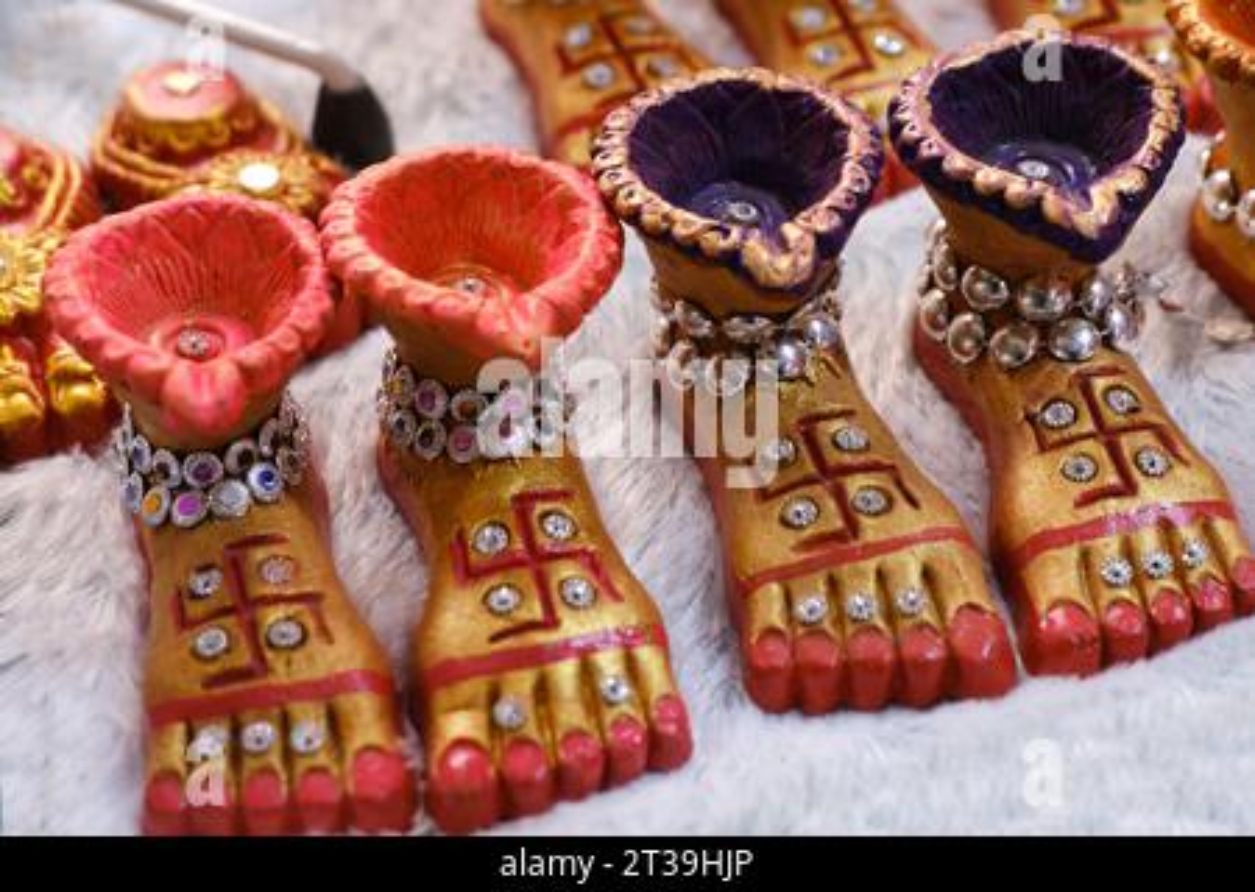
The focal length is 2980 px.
I'd like the distance from the camera to the pink lotus-shaped bowl rim near (x=467, y=232). Measure in cm.
Answer:
It's about 59.1 cm away.
I'd like the distance from the camera to the terracotta lamp near (x=503, y=483). Measure in cm.
Answer:
It's about 58.1 cm away.
I'd like the distance from the camera to pixel (x=757, y=213). Measure in cm.
Answer:
It's about 60.5 cm away.
